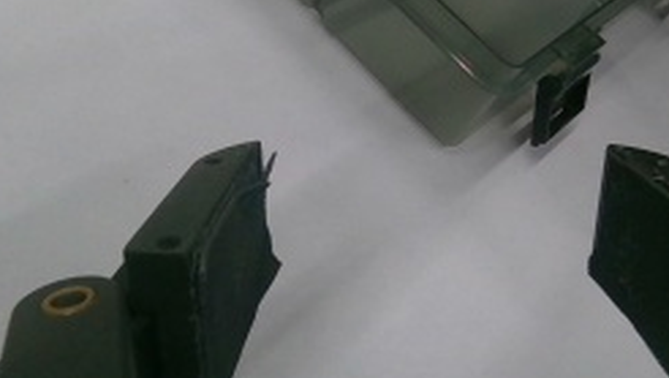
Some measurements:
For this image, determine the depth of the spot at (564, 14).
about 17.6 centimetres
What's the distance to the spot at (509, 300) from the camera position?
about 16.4 centimetres
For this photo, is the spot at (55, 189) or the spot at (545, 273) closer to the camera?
the spot at (55, 189)
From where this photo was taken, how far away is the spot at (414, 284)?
about 15.9 centimetres
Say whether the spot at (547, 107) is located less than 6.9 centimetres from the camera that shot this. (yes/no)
no
